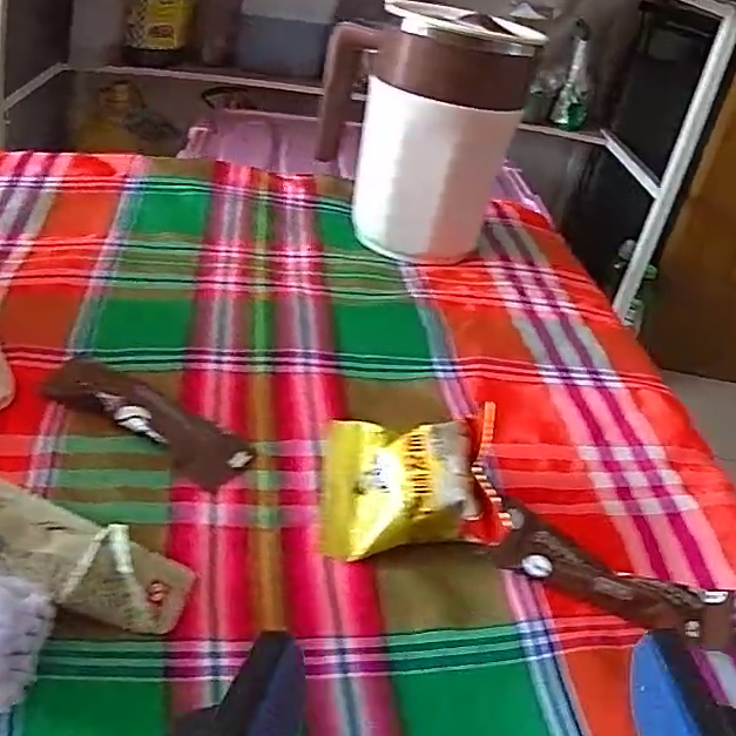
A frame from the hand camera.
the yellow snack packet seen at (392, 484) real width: 2.0 inches
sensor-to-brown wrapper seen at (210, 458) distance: 9.4 inches
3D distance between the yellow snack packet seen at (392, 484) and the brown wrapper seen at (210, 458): 2.6 inches
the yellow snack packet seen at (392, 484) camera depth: 9.0 inches
